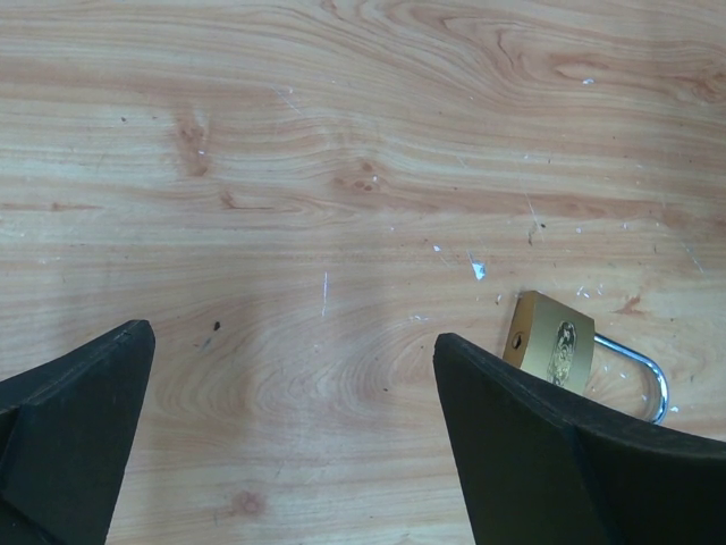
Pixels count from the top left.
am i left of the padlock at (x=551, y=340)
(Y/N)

Y

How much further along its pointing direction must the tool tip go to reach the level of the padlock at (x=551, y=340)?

Roughly 0.065 meters

